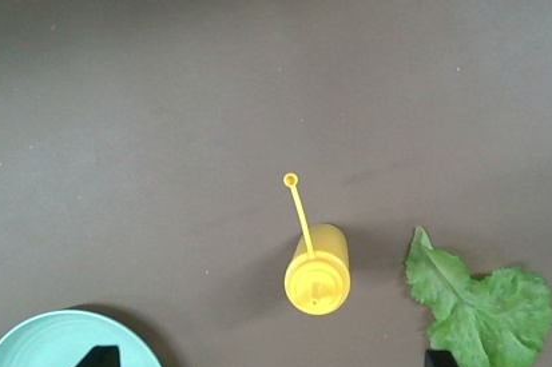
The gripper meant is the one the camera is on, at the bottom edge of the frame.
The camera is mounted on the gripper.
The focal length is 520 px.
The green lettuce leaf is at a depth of 496 millimeters.
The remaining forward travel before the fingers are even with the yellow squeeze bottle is 195 millimeters.
